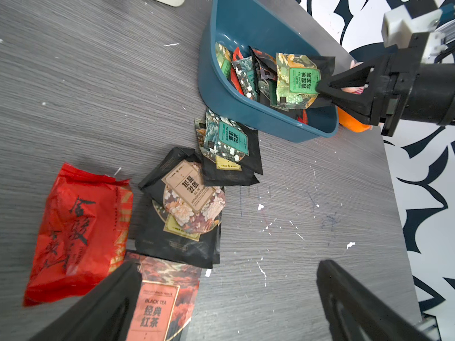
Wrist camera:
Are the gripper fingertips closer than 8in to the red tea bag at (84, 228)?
yes

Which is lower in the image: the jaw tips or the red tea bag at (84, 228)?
the jaw tips

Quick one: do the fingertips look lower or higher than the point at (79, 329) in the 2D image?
higher

